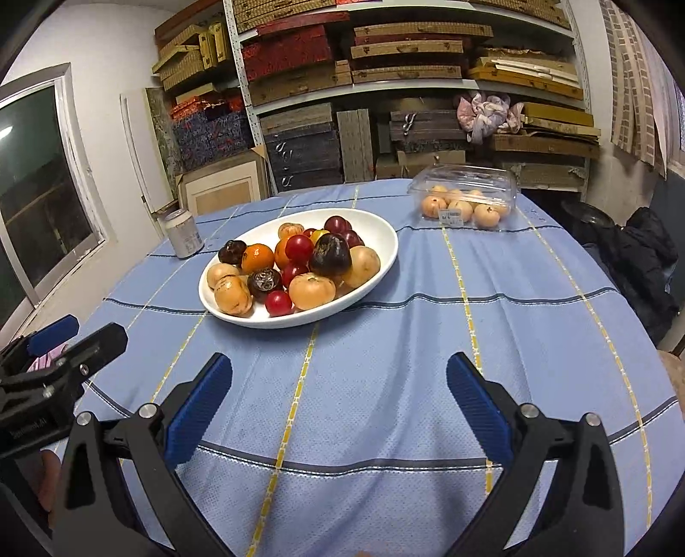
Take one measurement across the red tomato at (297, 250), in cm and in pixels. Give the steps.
True size ≈ 3.1 cm
Edge pixels: (293, 261), (304, 235)
Size in pixels = √((304 − 293)² + (261 − 235)²) = 28 px
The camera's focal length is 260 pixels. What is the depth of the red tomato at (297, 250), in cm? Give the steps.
Distance from the camera = focal length × true size / size in pixels = 260 × 3.1 / 28 = 28.8 cm
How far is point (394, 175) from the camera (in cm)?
125.8
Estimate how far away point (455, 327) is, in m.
0.227
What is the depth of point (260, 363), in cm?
23.5
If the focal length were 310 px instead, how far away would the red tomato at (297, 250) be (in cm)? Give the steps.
Distance from the camera = focal length × true size / size in pixels = 310 × 3.1 / 28 = 34.3 cm
